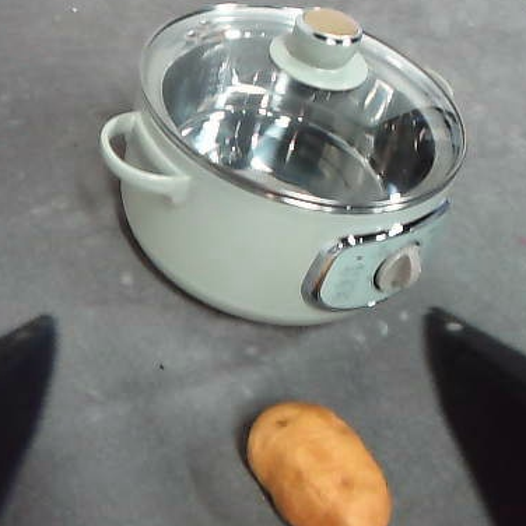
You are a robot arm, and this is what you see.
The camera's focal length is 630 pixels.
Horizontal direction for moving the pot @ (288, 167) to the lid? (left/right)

right

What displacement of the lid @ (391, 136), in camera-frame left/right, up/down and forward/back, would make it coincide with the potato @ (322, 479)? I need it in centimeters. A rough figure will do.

8 cm left; 21 cm down; 18 cm back

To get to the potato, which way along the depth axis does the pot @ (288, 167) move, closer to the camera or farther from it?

closer

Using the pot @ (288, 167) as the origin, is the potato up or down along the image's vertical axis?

down

